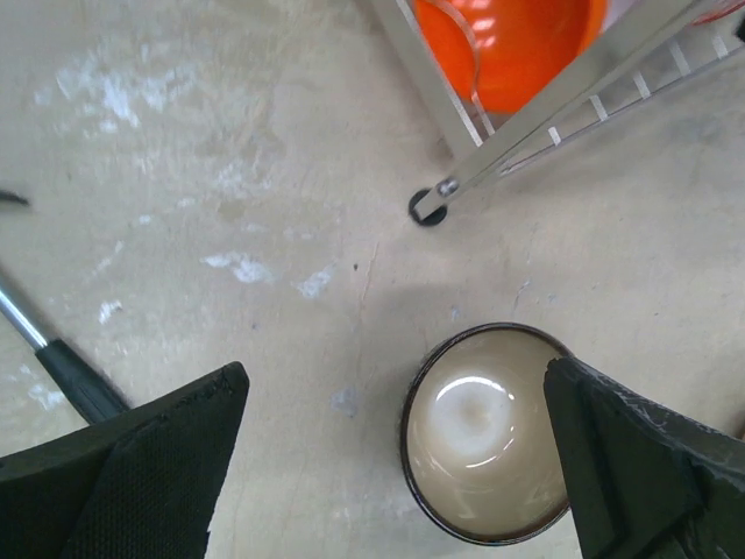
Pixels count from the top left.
The orange bowl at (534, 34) has a depth from the camera of 0.27 m.
The Euclidean distance from the gripper fingertips to the small hammer is 0.19 m.
Relative to my fingers, the orange bowl is on my right.
